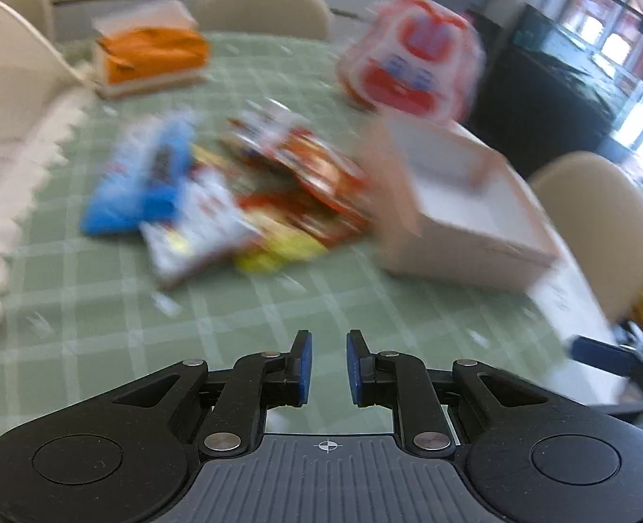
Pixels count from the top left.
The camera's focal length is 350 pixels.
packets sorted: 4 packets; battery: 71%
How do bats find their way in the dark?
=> Most bats use echolocation, making calls and listening for the echoes.
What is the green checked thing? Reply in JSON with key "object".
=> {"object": "tablecloth"}
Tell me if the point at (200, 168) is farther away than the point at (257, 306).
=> Yes.
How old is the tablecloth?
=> Can't tell from the photo
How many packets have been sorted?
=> 4 packets have been sorted.
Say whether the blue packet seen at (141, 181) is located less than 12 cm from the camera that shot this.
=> No.
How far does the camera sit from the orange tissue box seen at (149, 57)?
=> 37.3 cm.
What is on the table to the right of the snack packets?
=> An open, pale pink box
